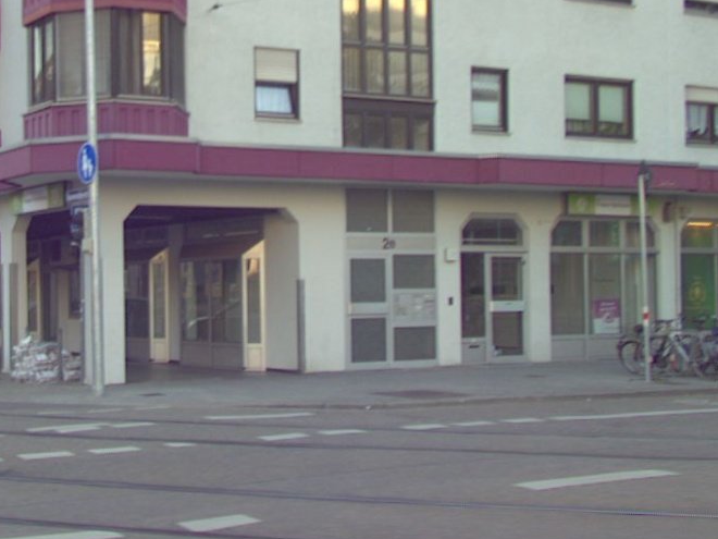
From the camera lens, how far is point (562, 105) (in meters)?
23.6

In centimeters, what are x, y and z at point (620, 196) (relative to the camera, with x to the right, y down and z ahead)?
(512, -145, 2429)

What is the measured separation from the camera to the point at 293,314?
20018 mm

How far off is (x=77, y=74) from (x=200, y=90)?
2.34 meters

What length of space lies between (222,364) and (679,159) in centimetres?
1101

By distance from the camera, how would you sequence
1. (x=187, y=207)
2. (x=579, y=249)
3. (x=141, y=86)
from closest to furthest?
(x=141, y=86), (x=187, y=207), (x=579, y=249)

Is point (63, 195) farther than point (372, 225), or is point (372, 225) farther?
point (372, 225)

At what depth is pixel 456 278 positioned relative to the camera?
71.8 feet

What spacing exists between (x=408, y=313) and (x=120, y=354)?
5.96 meters

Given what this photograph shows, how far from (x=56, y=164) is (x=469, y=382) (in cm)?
741

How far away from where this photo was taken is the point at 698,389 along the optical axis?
17844mm

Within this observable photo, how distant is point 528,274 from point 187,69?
8368 millimetres

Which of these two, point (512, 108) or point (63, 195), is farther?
point (512, 108)

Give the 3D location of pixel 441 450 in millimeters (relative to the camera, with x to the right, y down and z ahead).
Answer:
(722, 1663, 10834)

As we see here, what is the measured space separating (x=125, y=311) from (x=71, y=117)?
3.26 meters

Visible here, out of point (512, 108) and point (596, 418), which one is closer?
point (596, 418)

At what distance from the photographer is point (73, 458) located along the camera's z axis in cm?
970

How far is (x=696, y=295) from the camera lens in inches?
1017

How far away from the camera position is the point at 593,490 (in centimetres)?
886

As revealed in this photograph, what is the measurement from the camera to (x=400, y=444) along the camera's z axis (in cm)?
1118

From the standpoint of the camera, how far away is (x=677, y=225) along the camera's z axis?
25510mm

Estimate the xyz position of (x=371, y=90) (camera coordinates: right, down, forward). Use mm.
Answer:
(153, -3218, 20873)

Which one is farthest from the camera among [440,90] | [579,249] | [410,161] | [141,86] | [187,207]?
[579,249]
